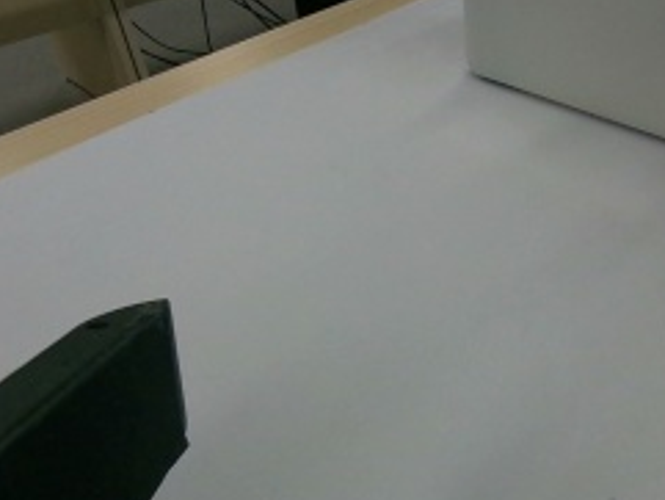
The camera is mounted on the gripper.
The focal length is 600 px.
(1) Range to the point at (506,319)? No need to be exact.
Solution: 0.25 m
(2) Range to the point at (379,87)? No need to be exact.
Solution: 0.43 m
(3) Range to the point at (542,490)? No need to be exact.
Solution: 0.19 m
(4) Range to the point at (45,371)? No need to be exact.
Solution: 0.07 m
(5) Range to the point at (313,89)? No need to be exact.
Solution: 0.43 m
(6) Range to the point at (624,294)? No need to be exact.
Solution: 0.25 m
(7) How far apart are the point at (291,29) and the point at (506,319) in real space, point to point? No need to be exact.
Solution: 0.40 m
